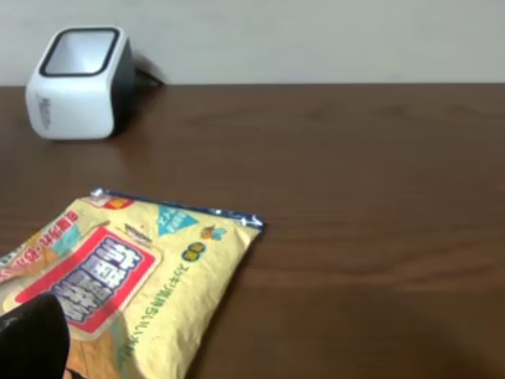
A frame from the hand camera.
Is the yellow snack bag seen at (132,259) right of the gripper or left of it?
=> Pretty sure it's left.
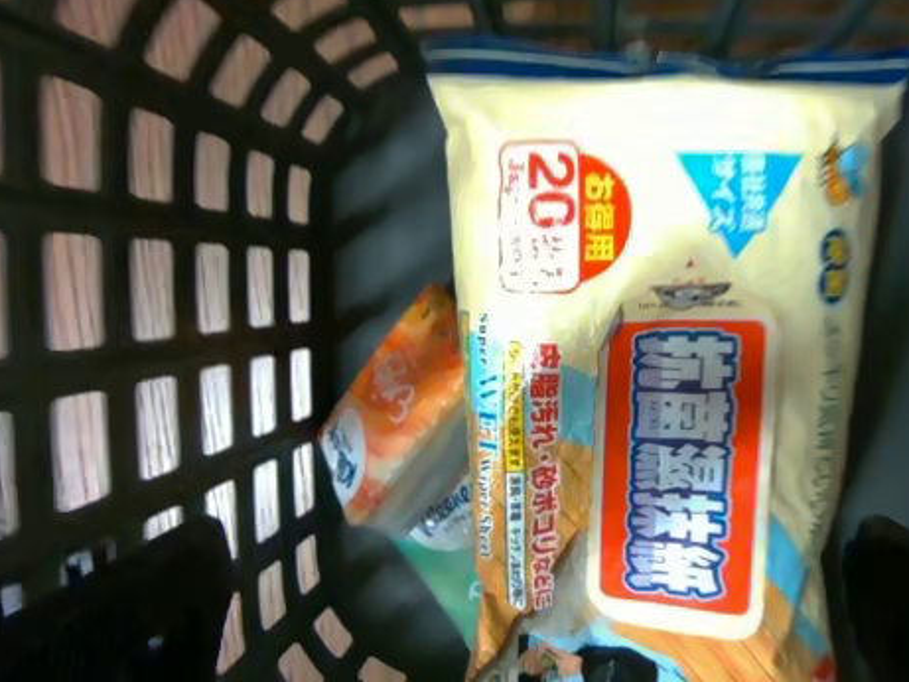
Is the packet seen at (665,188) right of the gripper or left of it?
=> Pretty sure it's right.
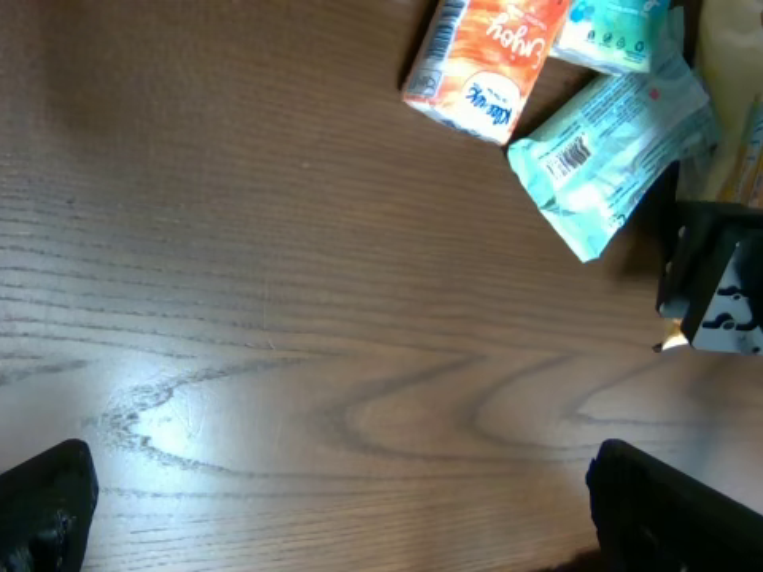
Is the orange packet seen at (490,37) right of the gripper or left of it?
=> Pretty sure it's right.
